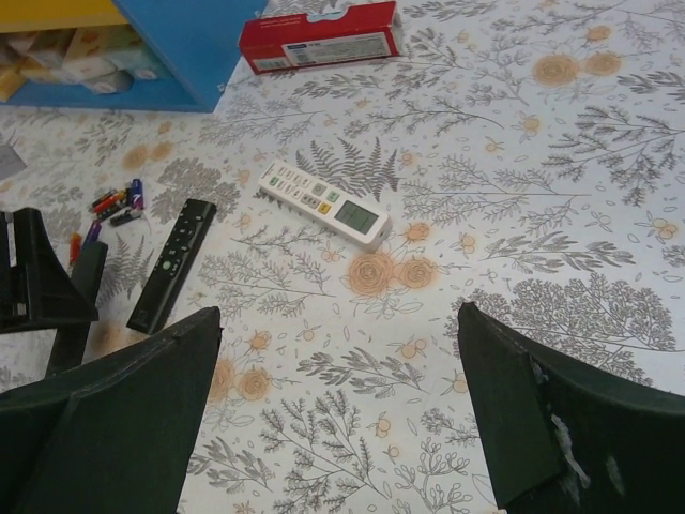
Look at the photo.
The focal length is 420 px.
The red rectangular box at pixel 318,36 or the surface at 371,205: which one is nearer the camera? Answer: surface at 371,205
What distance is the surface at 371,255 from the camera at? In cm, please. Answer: 38.2
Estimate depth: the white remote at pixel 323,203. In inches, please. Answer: 15.5
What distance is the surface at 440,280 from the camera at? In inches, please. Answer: 13.9
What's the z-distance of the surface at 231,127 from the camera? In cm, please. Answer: 50.6
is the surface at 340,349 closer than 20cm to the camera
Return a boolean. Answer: false
